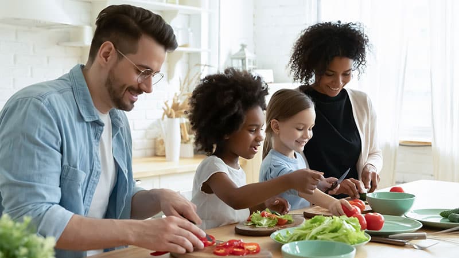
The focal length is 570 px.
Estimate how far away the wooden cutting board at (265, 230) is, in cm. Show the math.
Opposite edges: (234, 232), (303, 221)
True size ≈ 21.9 cm
Apparent size = √((303 − 234)² + (232 − 221)²) = 70 px
Distance = focal length × true size / apparent size = 570 × 21.9 / 70 = 178.3 cm
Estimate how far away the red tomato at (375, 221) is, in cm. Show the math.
Opposite edges: (366, 221), (384, 221)
True size ≈ 5.8 cm
Apparent size = 384 − 366 = 18 px
Distance = focal length × true size / apparent size = 570 × 5.8 / 18 = 183.7 cm
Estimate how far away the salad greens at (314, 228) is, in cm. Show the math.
Opposite edges: (271, 235), (370, 237)
True size ≈ 27.6 cm
Apparent size = √((370 − 271)² + (237 − 235)²) = 99 px
Distance = focal length × true size / apparent size = 570 × 27.6 / 99 = 158.9 cm
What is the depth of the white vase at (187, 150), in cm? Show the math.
Opposite edges: (187, 143), (187, 158)
True size ≈ 12.2 cm
Apparent size = 158 − 143 = 15 px
Distance = focal length × true size / apparent size = 570 × 12.2 / 15 = 463.6 cm
